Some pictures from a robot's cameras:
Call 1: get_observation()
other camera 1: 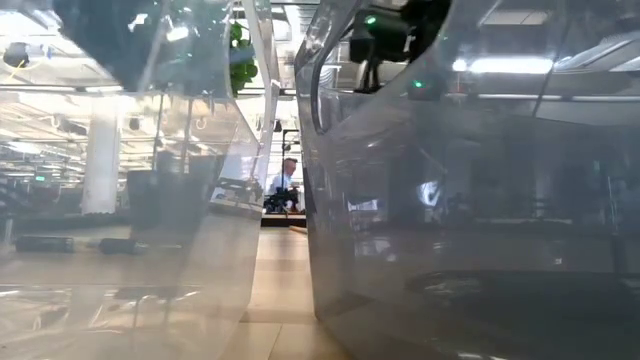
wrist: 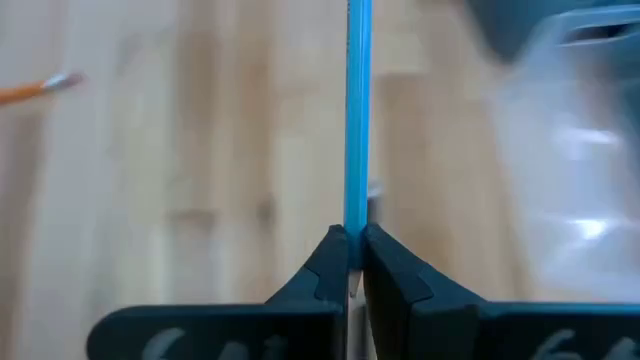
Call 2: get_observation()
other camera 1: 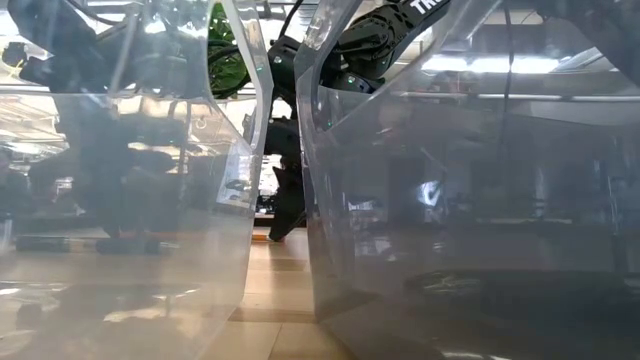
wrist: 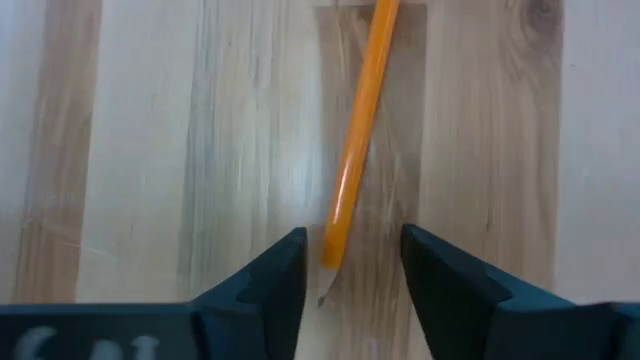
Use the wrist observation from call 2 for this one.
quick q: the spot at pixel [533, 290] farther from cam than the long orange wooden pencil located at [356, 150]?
nope

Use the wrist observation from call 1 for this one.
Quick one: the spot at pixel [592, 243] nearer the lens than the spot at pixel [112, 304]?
nope

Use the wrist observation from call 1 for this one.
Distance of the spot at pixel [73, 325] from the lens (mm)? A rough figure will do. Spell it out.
two hundred seventeen millimetres

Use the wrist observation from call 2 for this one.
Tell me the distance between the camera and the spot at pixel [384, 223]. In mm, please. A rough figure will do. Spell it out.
one hundred twelve millimetres

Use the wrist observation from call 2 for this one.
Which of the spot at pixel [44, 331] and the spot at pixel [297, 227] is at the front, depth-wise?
the spot at pixel [44, 331]

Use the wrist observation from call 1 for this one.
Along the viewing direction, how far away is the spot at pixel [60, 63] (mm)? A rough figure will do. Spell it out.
two hundred sixty-two millimetres

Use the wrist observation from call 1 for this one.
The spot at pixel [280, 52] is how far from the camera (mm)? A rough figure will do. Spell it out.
two hundred eighty-two millimetres

